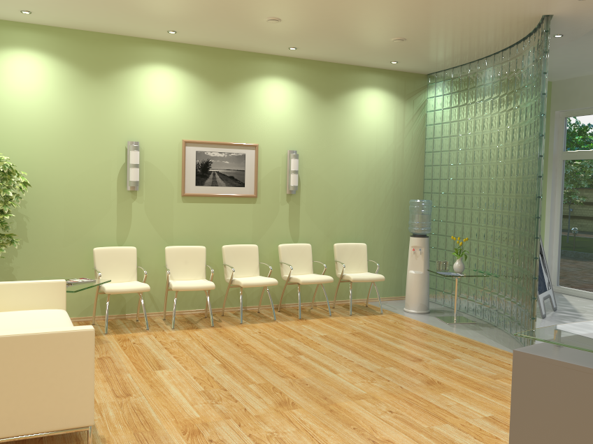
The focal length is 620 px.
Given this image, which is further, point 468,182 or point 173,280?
point 468,182

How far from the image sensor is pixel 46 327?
4.78m

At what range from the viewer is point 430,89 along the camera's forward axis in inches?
357

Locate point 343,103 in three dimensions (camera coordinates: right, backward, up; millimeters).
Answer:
(645, -8570, 1642)

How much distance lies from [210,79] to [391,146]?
9.20 feet

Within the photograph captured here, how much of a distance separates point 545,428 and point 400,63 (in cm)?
690

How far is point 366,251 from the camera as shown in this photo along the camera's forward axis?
857 cm

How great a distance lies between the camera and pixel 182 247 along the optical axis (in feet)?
24.8

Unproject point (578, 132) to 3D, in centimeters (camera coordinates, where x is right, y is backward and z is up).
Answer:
(454, -986, 145)

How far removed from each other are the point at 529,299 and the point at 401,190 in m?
3.21

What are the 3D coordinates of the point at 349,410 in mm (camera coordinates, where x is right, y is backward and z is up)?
(394, -4553, -1390)

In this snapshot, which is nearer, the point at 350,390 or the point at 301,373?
the point at 350,390

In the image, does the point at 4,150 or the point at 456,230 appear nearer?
the point at 4,150

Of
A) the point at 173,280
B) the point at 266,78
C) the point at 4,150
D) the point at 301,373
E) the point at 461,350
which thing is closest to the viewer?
the point at 301,373

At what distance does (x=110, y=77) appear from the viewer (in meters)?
7.26

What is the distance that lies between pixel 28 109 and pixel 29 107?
0.09ft

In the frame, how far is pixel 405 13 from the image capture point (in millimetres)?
6003

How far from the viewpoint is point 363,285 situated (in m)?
8.89

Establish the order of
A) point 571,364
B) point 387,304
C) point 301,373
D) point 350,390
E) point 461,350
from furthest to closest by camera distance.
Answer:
1. point 387,304
2. point 461,350
3. point 301,373
4. point 350,390
5. point 571,364

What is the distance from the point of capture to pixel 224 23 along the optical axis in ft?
21.6

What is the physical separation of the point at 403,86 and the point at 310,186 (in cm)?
209

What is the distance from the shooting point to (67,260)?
283 inches

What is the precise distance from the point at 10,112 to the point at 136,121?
1.34 m
